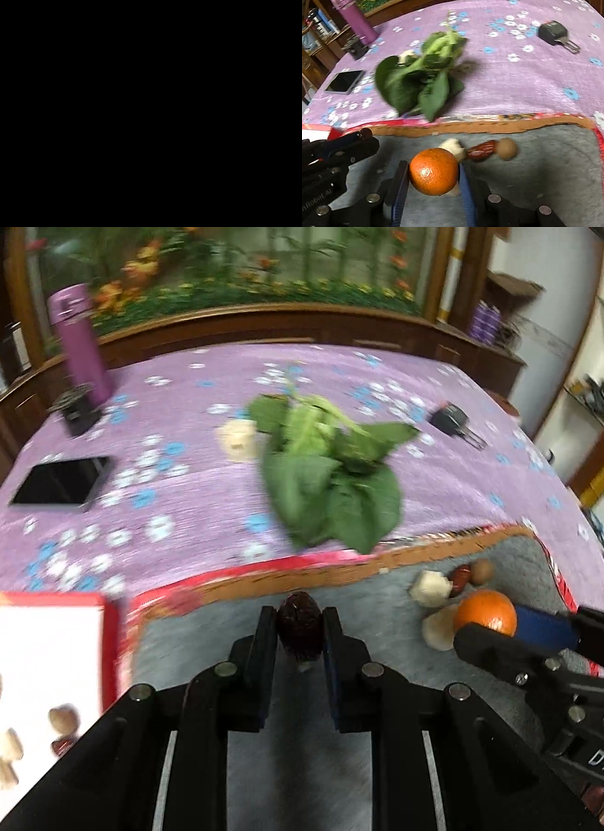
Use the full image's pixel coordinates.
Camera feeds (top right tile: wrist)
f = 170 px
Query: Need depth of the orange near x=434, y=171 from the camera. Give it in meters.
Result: About 0.105 metres
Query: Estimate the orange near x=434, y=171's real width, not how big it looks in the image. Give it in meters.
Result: About 0.032 metres
